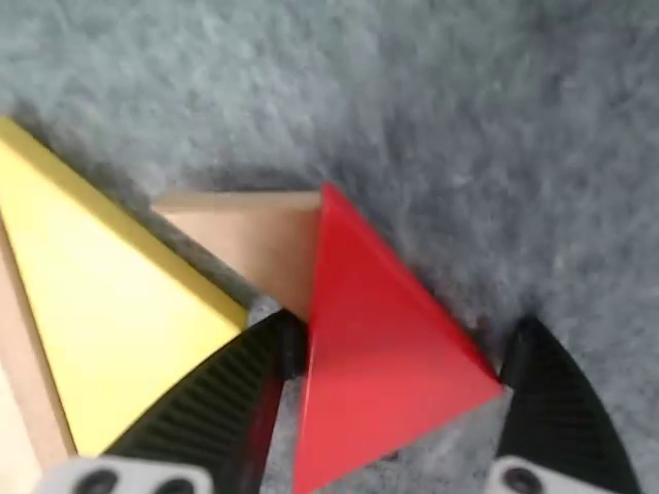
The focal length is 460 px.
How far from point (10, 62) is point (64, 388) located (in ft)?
0.264

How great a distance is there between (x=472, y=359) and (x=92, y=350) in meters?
0.094

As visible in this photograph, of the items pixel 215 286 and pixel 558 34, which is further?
pixel 215 286

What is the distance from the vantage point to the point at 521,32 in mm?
86

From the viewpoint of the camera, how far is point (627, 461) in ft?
0.254

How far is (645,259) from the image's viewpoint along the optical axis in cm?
10.5

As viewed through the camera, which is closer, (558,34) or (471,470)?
(558,34)

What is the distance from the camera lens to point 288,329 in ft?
0.364

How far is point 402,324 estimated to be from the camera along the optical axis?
107 mm

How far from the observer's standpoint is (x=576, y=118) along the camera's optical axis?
0.303 ft

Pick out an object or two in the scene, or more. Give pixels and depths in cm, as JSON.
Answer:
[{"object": "red triangle", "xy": [371, 310], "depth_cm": 10.4}]

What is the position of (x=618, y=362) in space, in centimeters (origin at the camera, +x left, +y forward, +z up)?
(-7.0, 11.8, -2.9)

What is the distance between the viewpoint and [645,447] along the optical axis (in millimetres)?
130

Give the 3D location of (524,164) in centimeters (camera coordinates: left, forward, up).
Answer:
(-3.8, 9.7, 1.7)

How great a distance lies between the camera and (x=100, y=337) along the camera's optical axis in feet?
0.378

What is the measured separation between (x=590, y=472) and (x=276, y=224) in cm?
7.2

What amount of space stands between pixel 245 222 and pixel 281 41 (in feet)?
0.118
